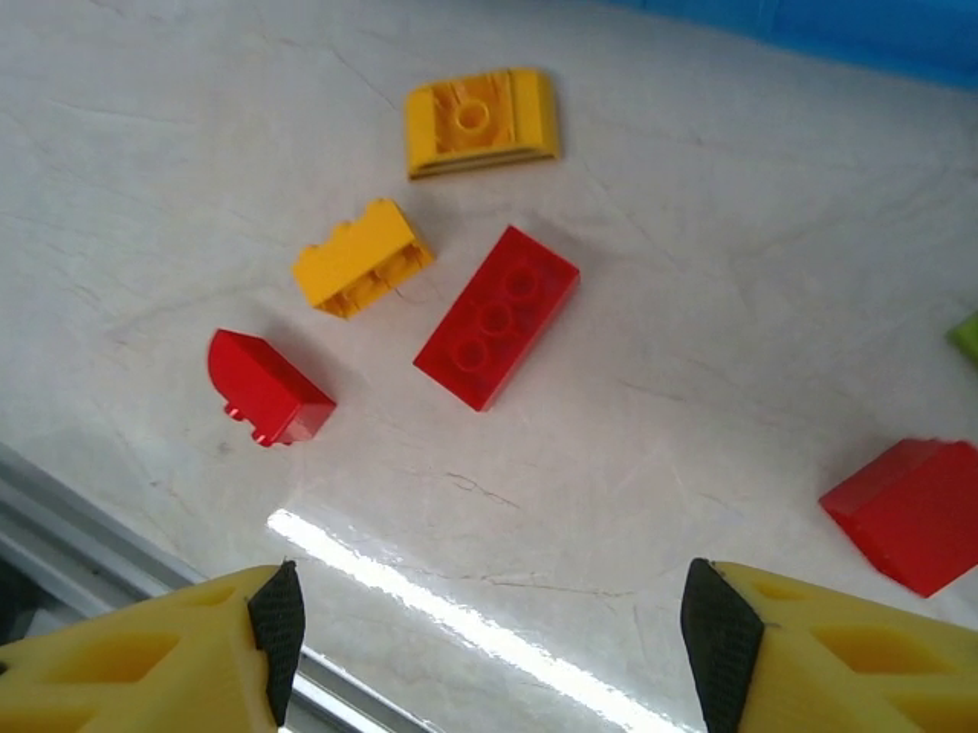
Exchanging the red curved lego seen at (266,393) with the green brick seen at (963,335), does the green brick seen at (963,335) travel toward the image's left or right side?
left
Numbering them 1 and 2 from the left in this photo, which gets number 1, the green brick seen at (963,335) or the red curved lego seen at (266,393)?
the red curved lego
